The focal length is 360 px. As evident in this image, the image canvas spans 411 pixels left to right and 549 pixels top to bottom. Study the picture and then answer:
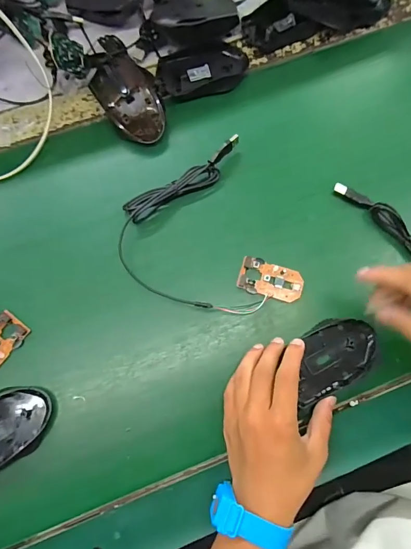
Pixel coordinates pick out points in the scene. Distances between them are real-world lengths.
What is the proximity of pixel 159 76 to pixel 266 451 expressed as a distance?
0.429 meters

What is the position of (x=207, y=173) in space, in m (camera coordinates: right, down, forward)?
(0.002, -0.115, 0.416)

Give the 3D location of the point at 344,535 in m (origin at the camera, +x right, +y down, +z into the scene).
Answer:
(0.154, 0.288, 0.401)

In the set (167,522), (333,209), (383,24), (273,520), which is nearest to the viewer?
(273,520)

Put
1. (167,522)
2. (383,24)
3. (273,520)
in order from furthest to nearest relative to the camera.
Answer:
1. (383,24)
2. (167,522)
3. (273,520)

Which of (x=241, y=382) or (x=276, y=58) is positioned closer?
(x=241, y=382)

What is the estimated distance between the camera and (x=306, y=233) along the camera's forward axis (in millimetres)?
448

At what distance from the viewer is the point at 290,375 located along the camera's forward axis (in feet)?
1.030

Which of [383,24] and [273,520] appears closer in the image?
[273,520]

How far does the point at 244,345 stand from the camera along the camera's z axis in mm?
382

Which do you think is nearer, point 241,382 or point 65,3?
point 241,382

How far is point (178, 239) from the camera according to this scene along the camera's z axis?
43.7cm

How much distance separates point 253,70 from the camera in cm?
46.2

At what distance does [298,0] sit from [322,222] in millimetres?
282

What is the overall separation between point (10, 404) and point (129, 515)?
157 millimetres

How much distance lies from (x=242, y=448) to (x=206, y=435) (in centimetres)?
8.7

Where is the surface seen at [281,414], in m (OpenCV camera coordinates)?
(0.063, 0.116, 0.301)

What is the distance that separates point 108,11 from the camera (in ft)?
1.439

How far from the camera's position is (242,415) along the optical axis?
0.319 m

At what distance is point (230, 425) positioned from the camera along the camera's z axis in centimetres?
33.2

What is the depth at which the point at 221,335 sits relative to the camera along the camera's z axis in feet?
1.257

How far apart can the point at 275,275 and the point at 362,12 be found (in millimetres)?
365

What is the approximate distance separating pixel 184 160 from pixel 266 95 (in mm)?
162
